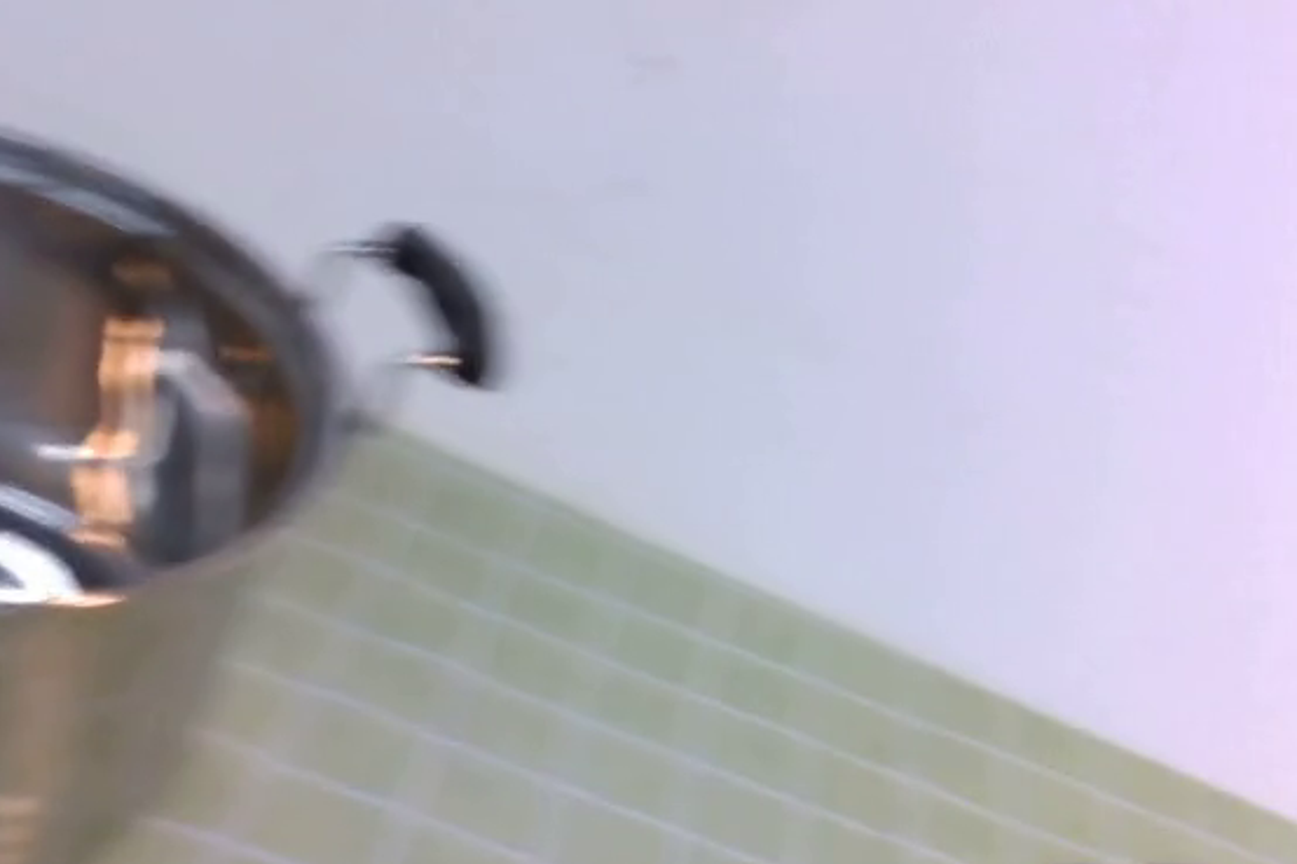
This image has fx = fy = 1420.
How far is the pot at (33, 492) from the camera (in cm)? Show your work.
Actual size ≈ 21.3 cm
Edges: (94, 167), (94, 846)
Size in the image = 846 − 167 = 679 px
Distance = focal length × actual size / size in the image = 1420 × 21.3 / 679 = 44.5 cm
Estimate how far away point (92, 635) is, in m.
0.32
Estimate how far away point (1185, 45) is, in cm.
51.0
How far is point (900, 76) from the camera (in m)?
0.53
